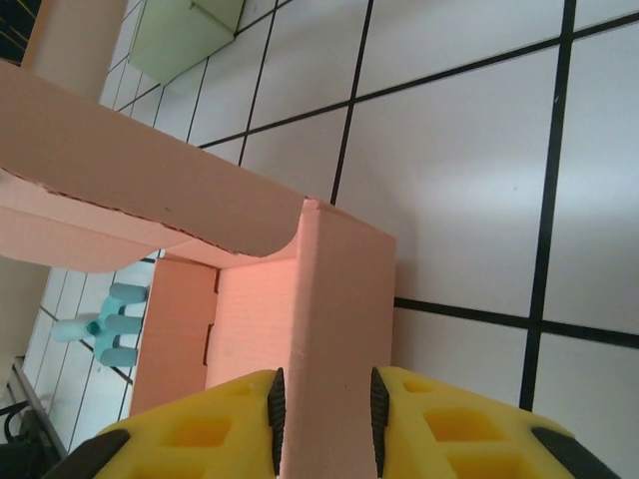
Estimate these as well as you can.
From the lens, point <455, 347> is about 14 cm away.
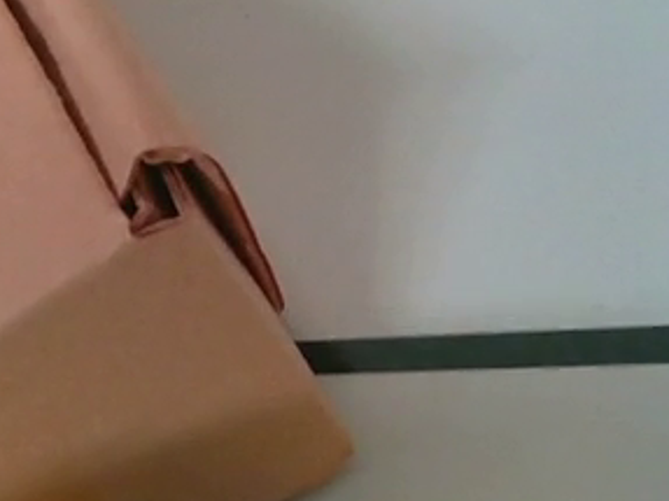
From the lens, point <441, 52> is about 11 cm away.
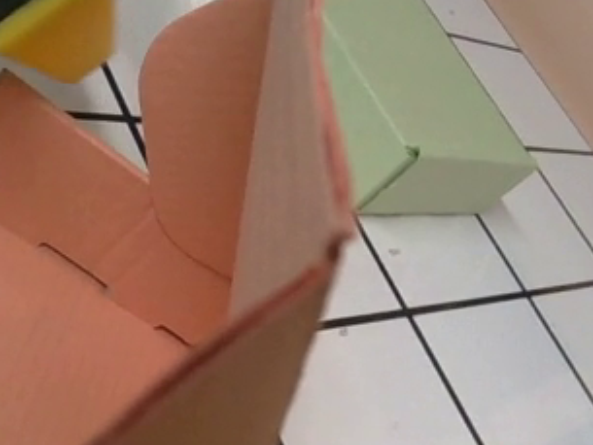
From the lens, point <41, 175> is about 21 cm away.
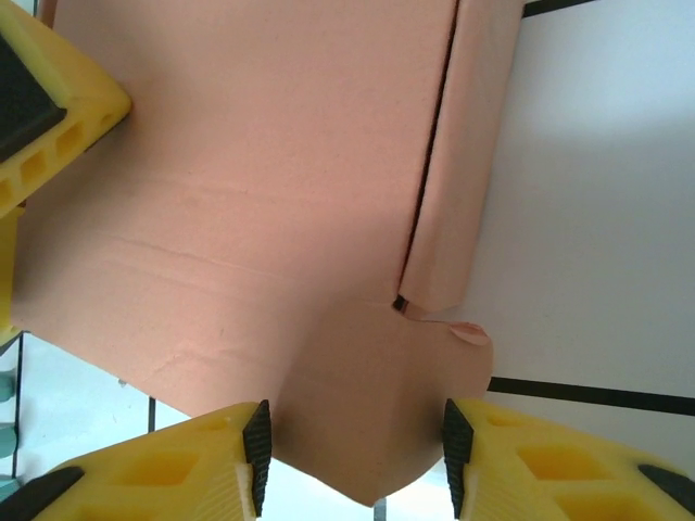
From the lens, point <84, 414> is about 19 cm away.
